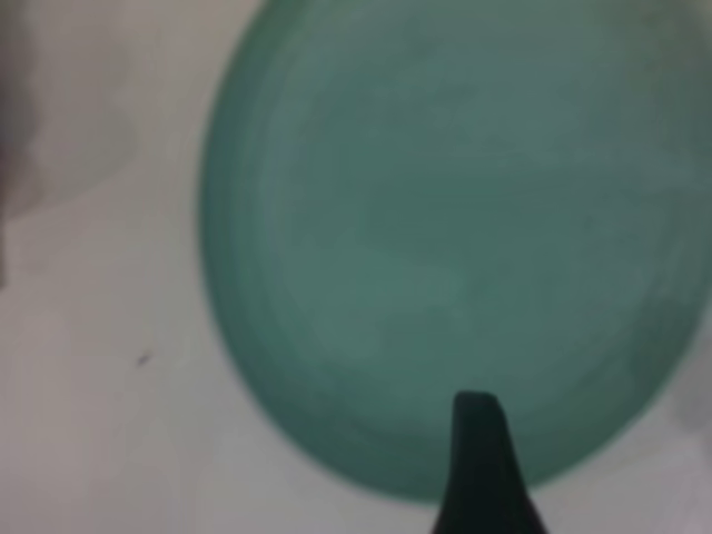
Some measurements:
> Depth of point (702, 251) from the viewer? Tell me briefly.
Looks like 8.0 inches.
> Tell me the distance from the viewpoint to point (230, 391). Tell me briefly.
Approximately 12.4 inches.
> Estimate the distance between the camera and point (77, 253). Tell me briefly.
14.9 inches.
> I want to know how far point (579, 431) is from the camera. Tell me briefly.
8.8 inches, roughly.
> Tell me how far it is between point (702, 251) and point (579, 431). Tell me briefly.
roughly 2.7 inches
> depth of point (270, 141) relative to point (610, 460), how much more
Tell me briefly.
Something like 3.2 inches.
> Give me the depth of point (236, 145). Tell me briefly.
About 12.3 inches from the camera.
